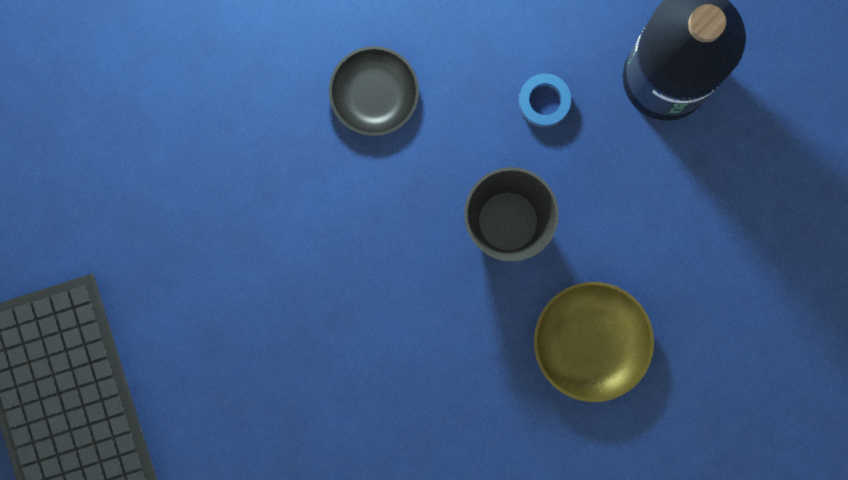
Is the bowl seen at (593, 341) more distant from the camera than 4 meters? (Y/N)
N.
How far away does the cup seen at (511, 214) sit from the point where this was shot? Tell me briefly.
Estimated at 2.1 meters.
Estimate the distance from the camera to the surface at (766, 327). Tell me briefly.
I'd say 2.1 meters.
